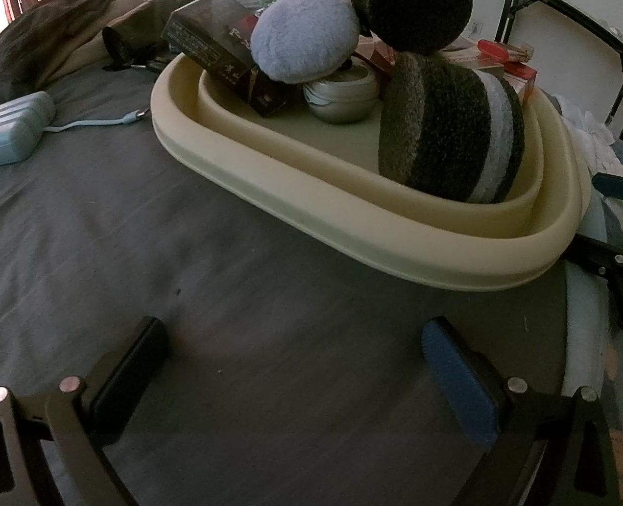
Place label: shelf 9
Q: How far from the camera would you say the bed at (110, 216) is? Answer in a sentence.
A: The camera is separated from the bed at (110, 216) by 12.3 centimetres.
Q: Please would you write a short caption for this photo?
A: A robot gripper reaches towards assorted items gathered on a grey fabric surface.
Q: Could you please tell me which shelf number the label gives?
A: Shelf 9
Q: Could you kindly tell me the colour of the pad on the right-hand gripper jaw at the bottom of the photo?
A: The pad on the right-hand jaw is blue.
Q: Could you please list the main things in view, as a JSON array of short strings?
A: ["cream oval trays, one inside the other", "dark and grey striped round spongy object", "light grey fuzzy rounded object", "small round lidded container", "dark boxes", "pale blue device with a cable", "dark grey fabric", "gripper jaws"]
